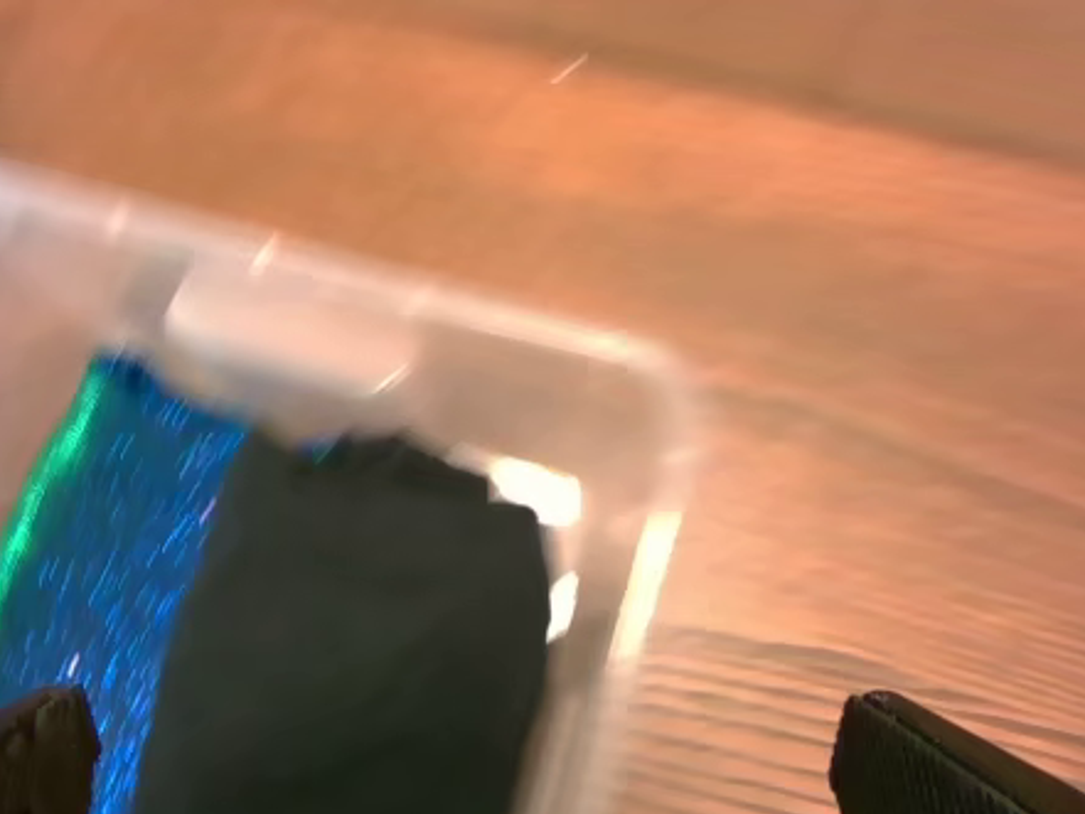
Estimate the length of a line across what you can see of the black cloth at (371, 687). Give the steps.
Real span ≈ 12.2 cm
Opposite edges: (173, 640), (529, 726)
Span in pixels = √((529 - 173)² + (726 - 640)²) = 366 px
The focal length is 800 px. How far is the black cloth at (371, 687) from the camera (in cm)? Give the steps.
Depth = focal length · real span / span in pixels = 800 · 12.2 / 366 = 26.7 cm
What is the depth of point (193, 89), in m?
0.426
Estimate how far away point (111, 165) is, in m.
0.416
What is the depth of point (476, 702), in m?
0.261
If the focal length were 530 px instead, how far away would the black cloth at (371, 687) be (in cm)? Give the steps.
Depth = focal length · real span / span in pixels = 530 · 12.2 / 366 = 17.7 cm
